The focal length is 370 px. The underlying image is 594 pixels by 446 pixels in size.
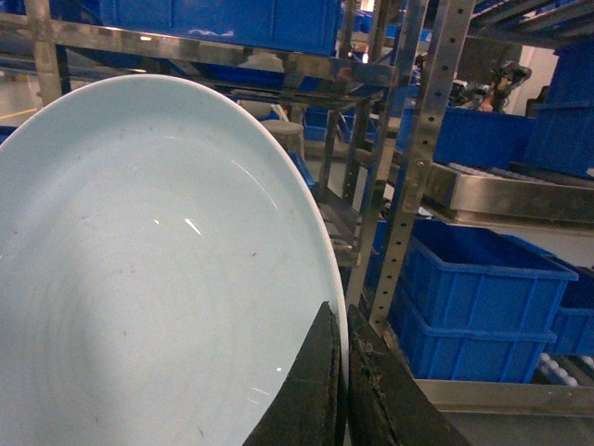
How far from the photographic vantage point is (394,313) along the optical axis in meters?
1.14

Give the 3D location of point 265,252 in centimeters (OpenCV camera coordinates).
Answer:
(-1.1, 0.6, 11.5)

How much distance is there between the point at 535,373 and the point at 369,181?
2.601ft

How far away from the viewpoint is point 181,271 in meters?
0.13

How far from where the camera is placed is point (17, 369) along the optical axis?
0.13 meters

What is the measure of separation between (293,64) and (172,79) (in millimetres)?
630

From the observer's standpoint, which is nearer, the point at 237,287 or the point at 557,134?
the point at 237,287

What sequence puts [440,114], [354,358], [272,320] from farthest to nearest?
[440,114] > [272,320] > [354,358]

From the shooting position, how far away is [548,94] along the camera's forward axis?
1.09 metres

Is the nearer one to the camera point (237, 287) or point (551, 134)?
point (237, 287)

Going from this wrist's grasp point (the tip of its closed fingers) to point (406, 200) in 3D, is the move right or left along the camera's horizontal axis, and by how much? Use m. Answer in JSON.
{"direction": "right", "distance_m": 0.238}

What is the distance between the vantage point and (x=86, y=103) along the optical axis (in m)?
0.13

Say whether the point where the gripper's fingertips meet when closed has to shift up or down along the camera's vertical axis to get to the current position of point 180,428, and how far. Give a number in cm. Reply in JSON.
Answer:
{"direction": "down", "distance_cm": 3.9}

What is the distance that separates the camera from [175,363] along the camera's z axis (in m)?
0.12

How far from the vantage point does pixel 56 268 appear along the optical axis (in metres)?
0.14

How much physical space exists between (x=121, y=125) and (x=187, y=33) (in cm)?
67.2

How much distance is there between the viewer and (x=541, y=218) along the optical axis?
0.79 m

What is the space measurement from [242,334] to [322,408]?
0.06 m

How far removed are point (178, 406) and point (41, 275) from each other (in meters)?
0.08

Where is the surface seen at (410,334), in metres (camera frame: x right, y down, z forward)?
(0.304, 0.287, 1.031)

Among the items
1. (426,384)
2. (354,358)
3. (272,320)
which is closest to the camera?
(354,358)

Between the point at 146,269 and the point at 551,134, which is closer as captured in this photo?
the point at 146,269

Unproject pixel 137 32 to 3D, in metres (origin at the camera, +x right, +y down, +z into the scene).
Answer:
(-0.288, -0.351, 0.656)

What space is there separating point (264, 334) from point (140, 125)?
0.285 feet

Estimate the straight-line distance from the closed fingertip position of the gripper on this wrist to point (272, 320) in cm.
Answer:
2.1

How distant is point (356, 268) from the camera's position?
3.004 feet

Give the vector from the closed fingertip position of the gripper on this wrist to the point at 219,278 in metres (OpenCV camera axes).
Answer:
(-0.036, -0.007, 0.022)
